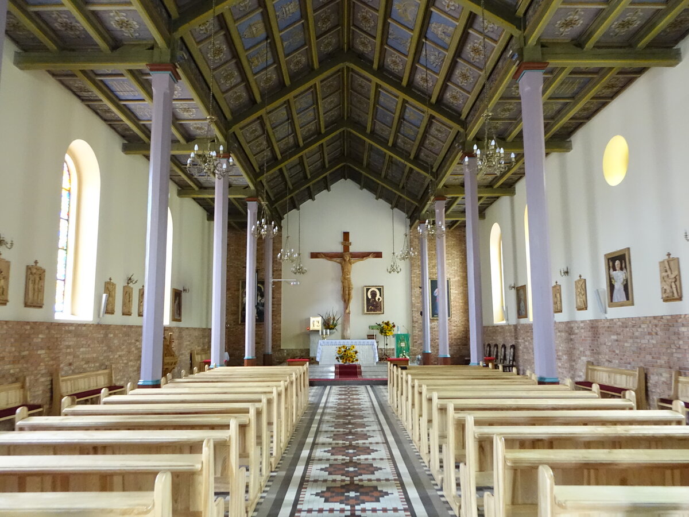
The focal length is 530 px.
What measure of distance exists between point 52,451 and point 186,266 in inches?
537

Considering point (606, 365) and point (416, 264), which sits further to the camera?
point (416, 264)

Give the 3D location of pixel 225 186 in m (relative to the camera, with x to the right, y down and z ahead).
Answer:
(-2.67, -1.62, 11.95)

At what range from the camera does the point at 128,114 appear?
33.3ft

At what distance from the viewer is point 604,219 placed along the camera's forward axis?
33.9ft

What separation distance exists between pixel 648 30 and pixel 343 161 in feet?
39.2

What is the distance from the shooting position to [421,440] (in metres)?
6.05

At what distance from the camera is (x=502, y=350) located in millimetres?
16750

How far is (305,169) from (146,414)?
13883 mm

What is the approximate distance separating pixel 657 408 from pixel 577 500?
7509 mm

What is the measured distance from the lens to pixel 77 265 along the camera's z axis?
33.5 feet

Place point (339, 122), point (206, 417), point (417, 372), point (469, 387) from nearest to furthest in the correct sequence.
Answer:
point (206, 417)
point (469, 387)
point (417, 372)
point (339, 122)

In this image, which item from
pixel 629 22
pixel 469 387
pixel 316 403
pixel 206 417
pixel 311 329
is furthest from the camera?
pixel 311 329

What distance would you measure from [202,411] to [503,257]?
13894 millimetres

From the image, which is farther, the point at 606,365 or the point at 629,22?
the point at 606,365

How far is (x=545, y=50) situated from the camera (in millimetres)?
7840

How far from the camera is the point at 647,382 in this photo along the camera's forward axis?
8.70m

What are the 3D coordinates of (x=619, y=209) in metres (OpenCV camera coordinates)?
(5.07, -0.90, 9.77)

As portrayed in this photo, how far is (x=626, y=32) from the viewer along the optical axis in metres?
7.80

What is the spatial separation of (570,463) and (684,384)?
6150 millimetres

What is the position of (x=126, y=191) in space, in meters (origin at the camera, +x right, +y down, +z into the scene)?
(-4.83, -1.49, 11.73)

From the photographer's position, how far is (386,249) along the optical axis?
2055 cm
